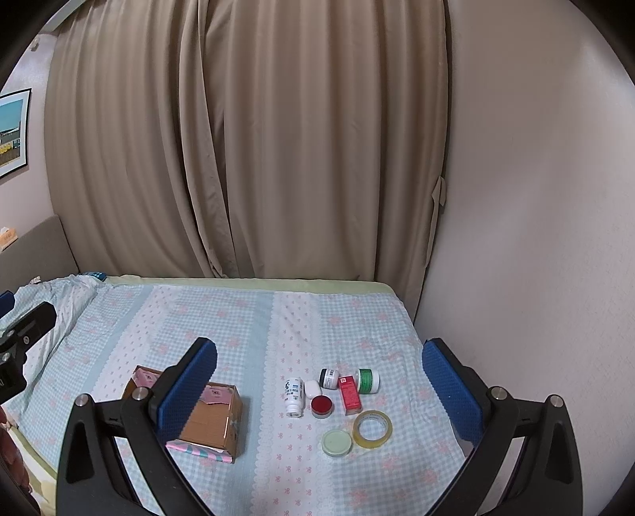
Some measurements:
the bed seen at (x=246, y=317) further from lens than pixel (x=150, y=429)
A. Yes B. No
A. Yes
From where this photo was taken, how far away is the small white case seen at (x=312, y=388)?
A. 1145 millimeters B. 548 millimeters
B. 548 millimeters
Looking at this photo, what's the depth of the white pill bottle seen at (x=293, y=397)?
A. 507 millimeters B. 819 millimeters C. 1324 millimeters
A. 507 millimeters
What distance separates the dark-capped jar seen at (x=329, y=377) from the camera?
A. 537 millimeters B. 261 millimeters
A. 537 millimeters
